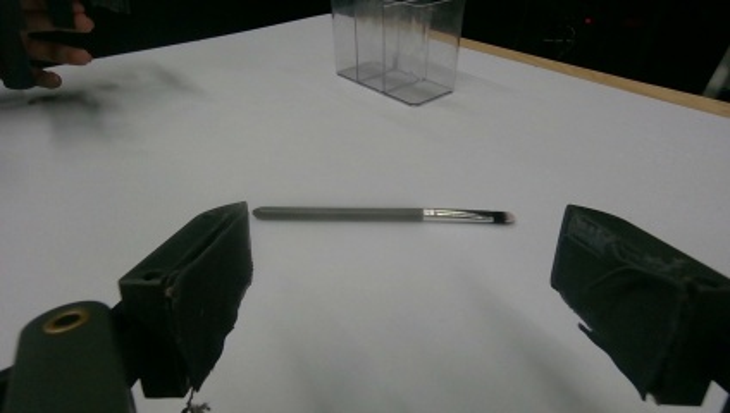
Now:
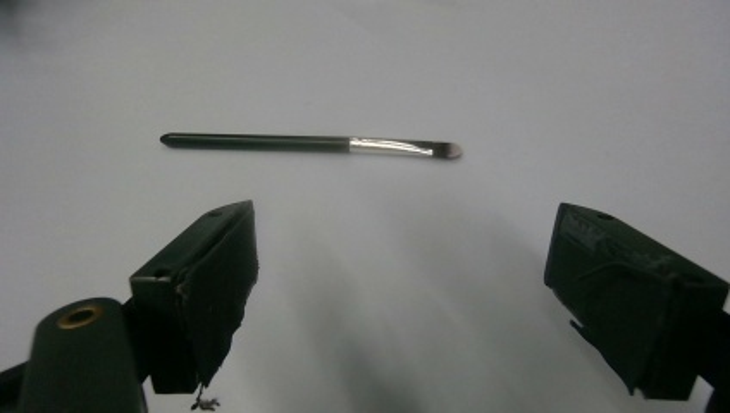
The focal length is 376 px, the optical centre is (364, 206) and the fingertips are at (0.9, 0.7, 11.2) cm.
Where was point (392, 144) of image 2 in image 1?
[458, 214]
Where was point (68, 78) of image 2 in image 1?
[152, 161]
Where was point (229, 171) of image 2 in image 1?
[318, 237]
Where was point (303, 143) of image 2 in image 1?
[381, 214]
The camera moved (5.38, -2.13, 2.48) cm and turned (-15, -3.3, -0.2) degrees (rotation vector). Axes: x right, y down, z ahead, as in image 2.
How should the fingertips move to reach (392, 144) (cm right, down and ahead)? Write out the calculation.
Same point in image 1: (458, 214)
Lens distortion: small
Without the rotation = (458, 214) rotated by (15, 3.3, 0.2) degrees = (485, 113)
Parallax in x = 485 - 392 = 93 px
Pixels from centre = 485 - 364 = 121 px
Depth = (focal length * move right - pixels from centre * move ahead) / parallax = (376 * 5.38 - 121 * 2.48) / 93 = (2022.88 - 300.08) / 93 = 1722.8 / 93 = 18.5 cm
Right of the camera = (x - centre x) * depth / focal length = (392 - 364) * 18.5 / 376 = 1.4 cm
Down from the camera = (y - centre y) * depth / focal length = (144 - 206) * 18.5 / 376 = -3.1 cm
From the fingertips = (right, down, depth) - fingertips = (1.4, -3.1, 18.5) - (0.9, 0.7, 11.2) = (0.5, -3.8, 7.3) cm
Would closing now pinch that exact spot? no
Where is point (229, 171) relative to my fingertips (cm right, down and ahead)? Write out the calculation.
Same point in image 1: (318, 237)
Lens distortion: small
Without the rotation = (318, 237) rotated by (15, 3.3, 0.2) degrees = (340, 138)
Parallax in x = 340 - 229 = 111 px
Pixels from centre = 340 - 364 = -24 px
Depth = (focal length * move right - pixels from centre * move ahead) / parallax = (376 * 5.38 - (-24) * 2.48) / 111 = (2022.88 - (-59.52)) / 111 = 2082.4 / 111 = 18.8 cm
Right of the camera = (x - centre x) * depth / focal length = (229 - 364) * 18.8 / 376 = -6.8 cm
Down from the camera = (y - centre y) * depth / focal length = (171 - 206) * 18.8 / 376 = -1.8 cm
From the fingertips = (right, down, depth) - fingertips = (-6.8, -1.8, 18.8) - (0.9, 0.7, 11.2) = (-7.7, -2.5, 7.6) cm
Would closing now pinch that exact spot? no
